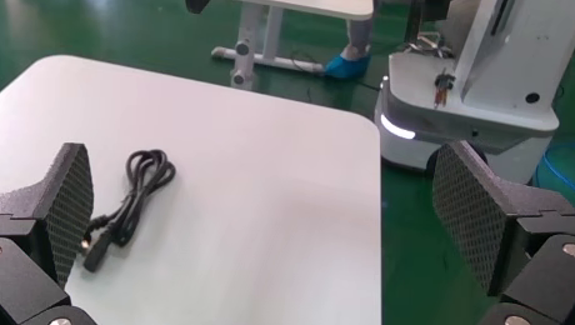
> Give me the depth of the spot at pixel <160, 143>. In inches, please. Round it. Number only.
31
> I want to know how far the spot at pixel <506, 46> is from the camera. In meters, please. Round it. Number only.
1.93
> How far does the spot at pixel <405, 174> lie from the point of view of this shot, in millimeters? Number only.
2222
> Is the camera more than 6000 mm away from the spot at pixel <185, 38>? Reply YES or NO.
NO
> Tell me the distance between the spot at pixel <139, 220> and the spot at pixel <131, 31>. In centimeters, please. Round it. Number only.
226
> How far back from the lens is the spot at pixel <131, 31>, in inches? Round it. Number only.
106
